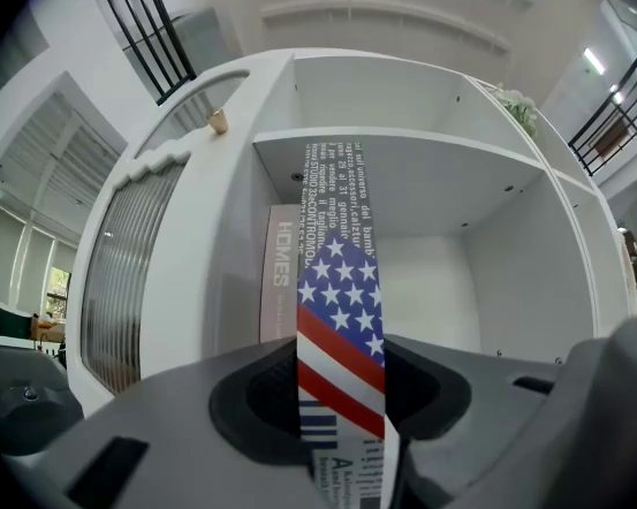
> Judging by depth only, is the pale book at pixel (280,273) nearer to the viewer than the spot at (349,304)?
No.
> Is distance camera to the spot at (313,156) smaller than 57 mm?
No.
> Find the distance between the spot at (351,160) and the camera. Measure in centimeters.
10 cm.
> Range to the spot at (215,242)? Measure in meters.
0.11 m.
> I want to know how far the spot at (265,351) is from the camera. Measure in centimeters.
7 cm.
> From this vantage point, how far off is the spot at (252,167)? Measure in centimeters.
15 cm.
